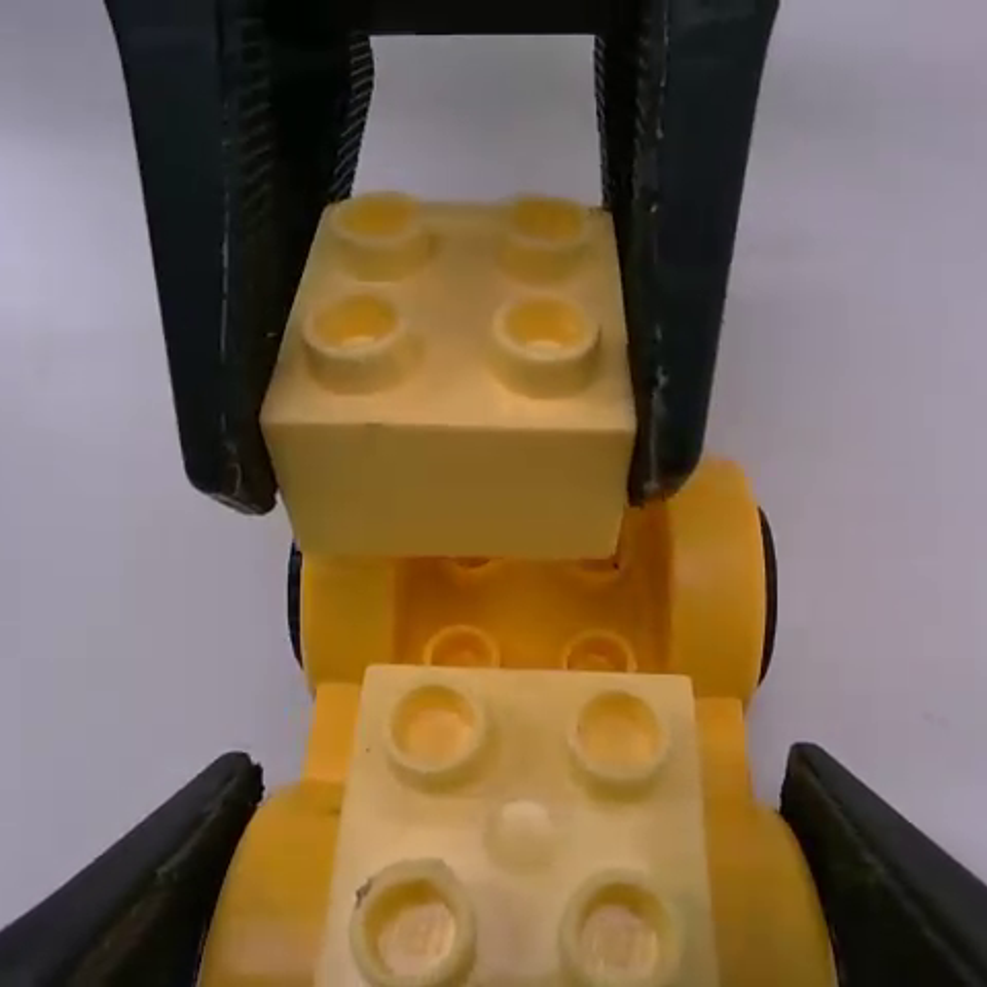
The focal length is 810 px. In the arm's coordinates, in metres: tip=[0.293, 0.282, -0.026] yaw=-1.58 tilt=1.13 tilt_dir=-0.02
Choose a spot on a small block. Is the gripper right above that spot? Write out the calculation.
Small block: at (519, 835)
Going straight down, the gripper lands at: (522, 798)
Gap right in the picture ~ -0.001 m
Gap up in the picture ~ -0.012 m
Picture right, in the arm's axes = (cos(yaw), sin(yaw)) = (cos(-1.58), sin(-1.58)) = (-0.009, -1.000)
Picture up, in the arm's axes = (-sin(yaw), cos(yaw)) = (1.000, -0.009)
Move = gap right * picture right + gap up * picture up = -0.001 * (-0.009, -1.000) + (-0.012) * (1.000, -0.009) = (-0.012, 0.001) m
Goal = tip + move = (0.293, 0.282) + (-0.012, 0.001) = (0.281, 0.283) m
Distance to move = sqrt((-0.012)**2 + 0.001**2) = 0.012 m
Lined up (within 0.02 m)? 0.012 < 0.02, so yes
